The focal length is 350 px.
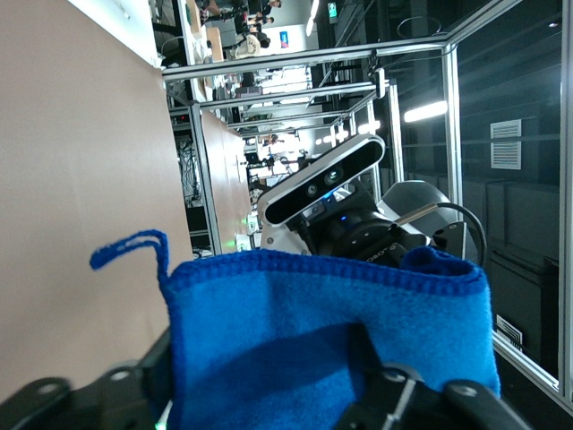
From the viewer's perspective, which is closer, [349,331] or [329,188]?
[349,331]

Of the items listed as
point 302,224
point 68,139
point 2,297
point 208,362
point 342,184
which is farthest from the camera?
point 68,139

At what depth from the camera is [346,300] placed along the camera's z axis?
140 millimetres

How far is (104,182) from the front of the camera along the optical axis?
32.32 inches

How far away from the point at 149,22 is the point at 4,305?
1.201 metres

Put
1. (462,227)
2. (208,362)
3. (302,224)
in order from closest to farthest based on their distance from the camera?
(208,362)
(462,227)
(302,224)

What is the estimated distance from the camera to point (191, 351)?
0.435ft

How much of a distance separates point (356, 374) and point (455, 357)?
42mm

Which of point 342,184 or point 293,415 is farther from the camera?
point 342,184

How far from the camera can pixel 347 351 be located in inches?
5.62

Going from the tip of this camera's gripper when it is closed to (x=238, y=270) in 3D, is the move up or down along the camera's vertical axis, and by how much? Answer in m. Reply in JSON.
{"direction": "up", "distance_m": 0.041}

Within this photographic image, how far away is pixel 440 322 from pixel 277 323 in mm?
65

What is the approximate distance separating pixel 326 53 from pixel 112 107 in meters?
0.776

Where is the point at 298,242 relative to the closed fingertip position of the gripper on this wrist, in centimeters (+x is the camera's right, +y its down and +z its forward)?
(2.0, -3.7, 20.9)

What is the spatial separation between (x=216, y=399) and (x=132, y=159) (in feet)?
3.280

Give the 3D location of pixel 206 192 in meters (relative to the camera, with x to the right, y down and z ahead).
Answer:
(-0.522, -0.168, 2.186)

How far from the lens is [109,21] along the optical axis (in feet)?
3.136

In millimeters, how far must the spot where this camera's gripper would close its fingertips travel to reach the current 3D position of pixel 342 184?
193

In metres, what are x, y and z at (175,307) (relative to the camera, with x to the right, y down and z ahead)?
(-0.043, 0.034, 0.131)

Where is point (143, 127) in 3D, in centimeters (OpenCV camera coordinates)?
(-47.5, -29.8, 112.7)

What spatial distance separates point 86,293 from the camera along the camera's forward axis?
0.689 metres

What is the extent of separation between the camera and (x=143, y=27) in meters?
1.234

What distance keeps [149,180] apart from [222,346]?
1.081m

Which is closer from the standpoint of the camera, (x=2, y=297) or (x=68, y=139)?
(x=2, y=297)

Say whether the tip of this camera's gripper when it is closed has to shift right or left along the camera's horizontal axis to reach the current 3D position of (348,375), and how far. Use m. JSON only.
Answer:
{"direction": "right", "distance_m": 0.035}

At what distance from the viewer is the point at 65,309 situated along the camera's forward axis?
62.0 centimetres

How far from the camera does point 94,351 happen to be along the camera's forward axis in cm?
69.1
